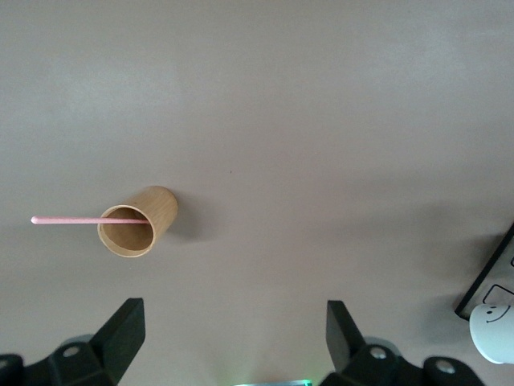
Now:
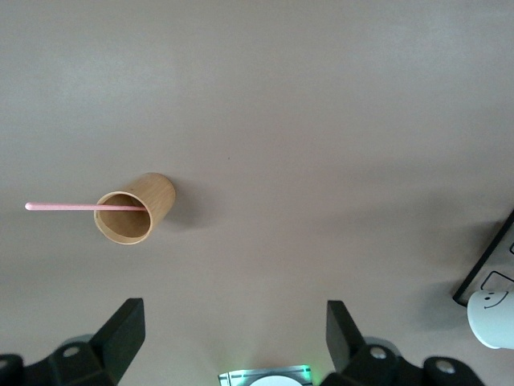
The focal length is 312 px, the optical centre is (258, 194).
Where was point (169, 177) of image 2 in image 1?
[171, 190]
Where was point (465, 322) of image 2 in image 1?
[467, 336]
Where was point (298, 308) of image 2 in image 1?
[299, 321]
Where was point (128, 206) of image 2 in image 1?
[132, 219]
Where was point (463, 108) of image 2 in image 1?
[461, 123]
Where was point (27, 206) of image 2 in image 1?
[33, 220]
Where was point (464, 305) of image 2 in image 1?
[466, 318]
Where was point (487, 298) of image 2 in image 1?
[489, 312]
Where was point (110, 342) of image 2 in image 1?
on the gripper
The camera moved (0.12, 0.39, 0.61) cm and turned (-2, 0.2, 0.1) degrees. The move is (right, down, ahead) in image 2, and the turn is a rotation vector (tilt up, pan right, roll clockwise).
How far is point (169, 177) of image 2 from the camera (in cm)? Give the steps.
Same point in image 1: (171, 190)
Lens distortion: small
With the camera's turn undone = (171, 190) rotated by (2, -0.2, -0.1) degrees = (170, 179)
Disparity in y = 179 - 177 = 2 px, too small to triangulate
Estimated depth ~ 54.4 cm
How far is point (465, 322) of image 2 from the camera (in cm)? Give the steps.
Same point in image 1: (467, 336)
Lens distortion: small
With the camera's turn undone = (467, 336) rotated by (2, -0.2, -0.1) degrees = (463, 322)
Disparity in x = 463 - 465 = -2 px, too small to triangulate
Estimated depth ~ 62.6 cm
